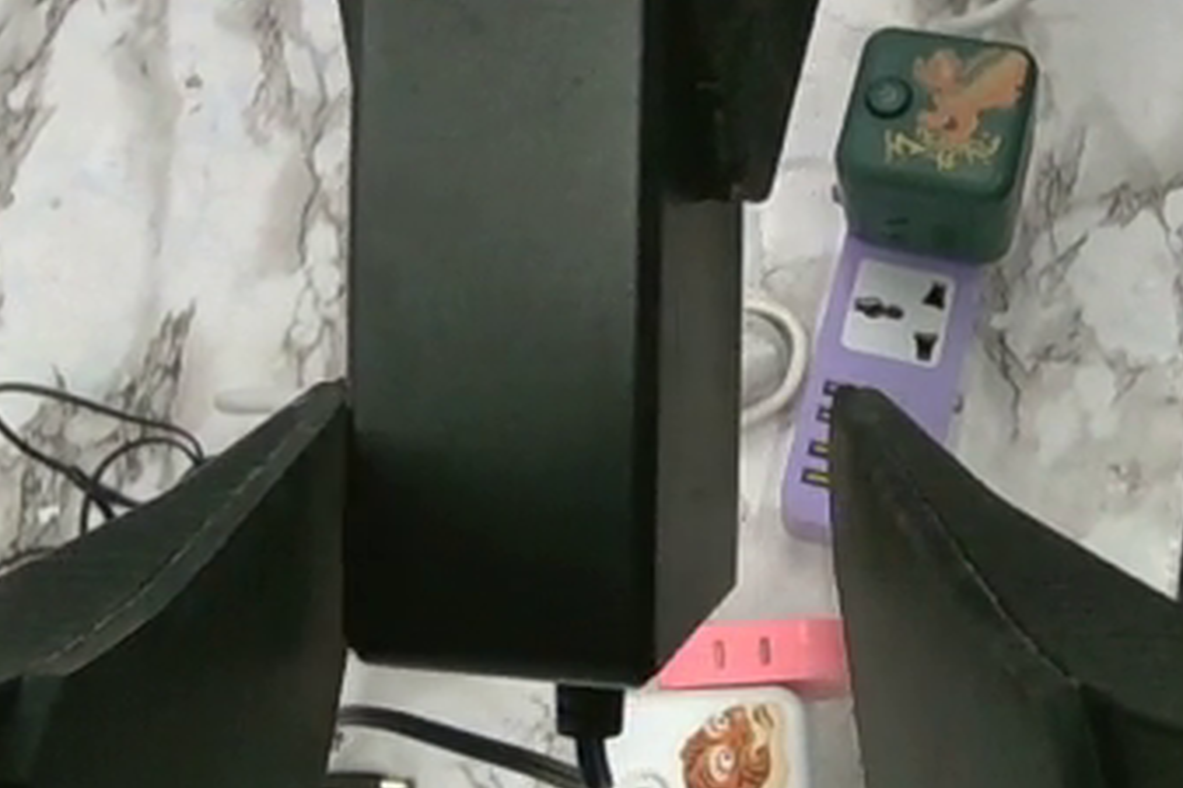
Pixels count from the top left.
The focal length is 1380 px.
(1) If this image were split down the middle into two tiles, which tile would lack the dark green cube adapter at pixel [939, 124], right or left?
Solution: left
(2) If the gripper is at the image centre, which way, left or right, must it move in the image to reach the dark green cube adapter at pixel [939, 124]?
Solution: right
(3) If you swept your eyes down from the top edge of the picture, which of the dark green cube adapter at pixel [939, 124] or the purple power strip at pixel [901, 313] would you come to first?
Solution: the dark green cube adapter
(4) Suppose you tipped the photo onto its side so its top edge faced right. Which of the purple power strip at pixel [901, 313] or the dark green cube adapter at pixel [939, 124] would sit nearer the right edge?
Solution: the dark green cube adapter
